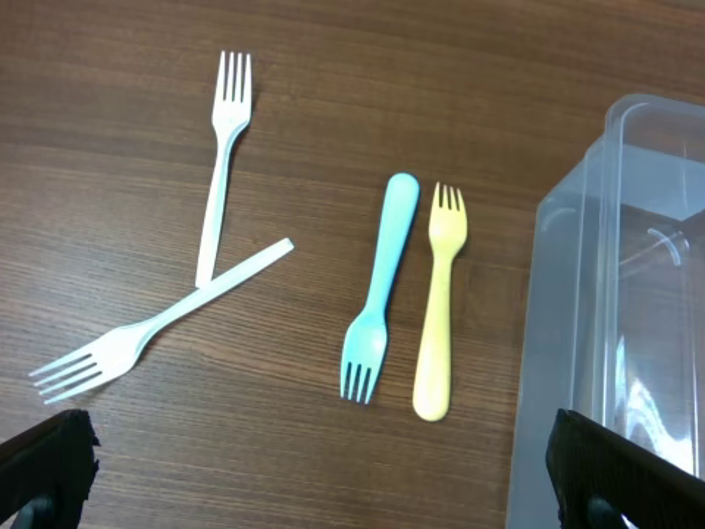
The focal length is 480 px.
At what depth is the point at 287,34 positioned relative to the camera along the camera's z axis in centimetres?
37.1

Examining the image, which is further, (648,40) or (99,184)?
(648,40)

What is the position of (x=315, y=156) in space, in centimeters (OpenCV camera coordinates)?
(-2.7, -7.7, 33.8)

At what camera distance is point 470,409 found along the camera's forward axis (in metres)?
0.294

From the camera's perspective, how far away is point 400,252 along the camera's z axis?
318 millimetres

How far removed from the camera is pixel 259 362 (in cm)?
28.6

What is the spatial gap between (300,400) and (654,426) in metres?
0.222

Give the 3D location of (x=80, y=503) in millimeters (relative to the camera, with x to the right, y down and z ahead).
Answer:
(-53, 46, 88)

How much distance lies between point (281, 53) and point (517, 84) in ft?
0.614

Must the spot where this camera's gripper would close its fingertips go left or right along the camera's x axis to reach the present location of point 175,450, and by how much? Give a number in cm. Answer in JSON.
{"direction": "left", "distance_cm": 9.4}

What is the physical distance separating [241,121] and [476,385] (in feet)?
0.781

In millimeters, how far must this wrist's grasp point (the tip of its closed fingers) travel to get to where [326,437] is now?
194

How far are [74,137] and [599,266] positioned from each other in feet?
1.095

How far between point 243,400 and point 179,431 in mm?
39

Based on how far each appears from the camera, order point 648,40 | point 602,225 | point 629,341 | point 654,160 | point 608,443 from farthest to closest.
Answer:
1. point 648,40
2. point 629,341
3. point 654,160
4. point 602,225
5. point 608,443

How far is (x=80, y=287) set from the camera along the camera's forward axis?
285mm

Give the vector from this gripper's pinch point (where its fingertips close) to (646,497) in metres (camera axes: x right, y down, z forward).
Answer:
(0.049, -0.001, -0.025)

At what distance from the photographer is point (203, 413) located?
27.2 centimetres

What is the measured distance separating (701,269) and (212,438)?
34.9cm

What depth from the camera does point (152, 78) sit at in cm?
34.2

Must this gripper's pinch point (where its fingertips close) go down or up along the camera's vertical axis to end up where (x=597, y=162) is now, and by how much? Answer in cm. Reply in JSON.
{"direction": "up", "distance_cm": 8.9}

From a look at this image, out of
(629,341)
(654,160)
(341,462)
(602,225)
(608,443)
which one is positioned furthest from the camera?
(629,341)

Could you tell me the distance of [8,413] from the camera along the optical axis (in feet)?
0.842

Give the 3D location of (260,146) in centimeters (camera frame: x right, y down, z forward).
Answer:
(-6.5, -8.4, 33.5)

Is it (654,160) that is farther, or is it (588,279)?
(654,160)

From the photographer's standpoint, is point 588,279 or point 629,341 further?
point 629,341

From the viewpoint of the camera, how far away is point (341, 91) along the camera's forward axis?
1.178 ft
